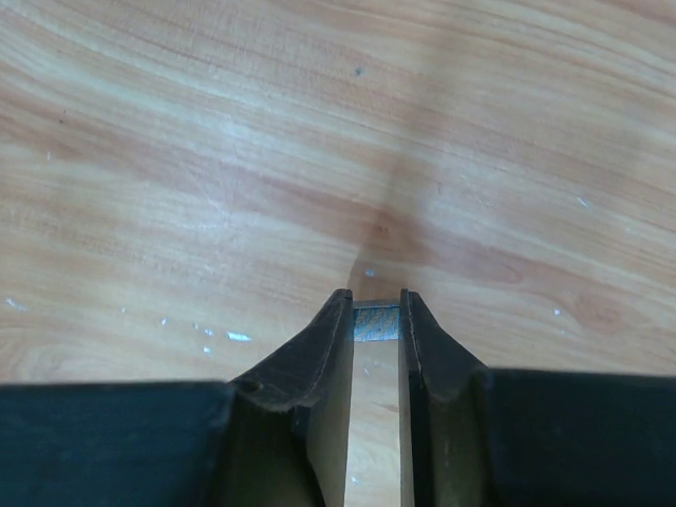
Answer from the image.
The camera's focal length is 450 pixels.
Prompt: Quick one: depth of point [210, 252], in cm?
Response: ~15.8 centimetres.

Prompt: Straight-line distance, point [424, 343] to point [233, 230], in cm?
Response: ~8.4 centimetres.

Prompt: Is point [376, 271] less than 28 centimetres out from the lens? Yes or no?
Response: Yes.

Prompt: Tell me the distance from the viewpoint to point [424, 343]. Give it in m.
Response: ~0.096 metres.

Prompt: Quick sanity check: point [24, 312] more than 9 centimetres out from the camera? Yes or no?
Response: Yes.

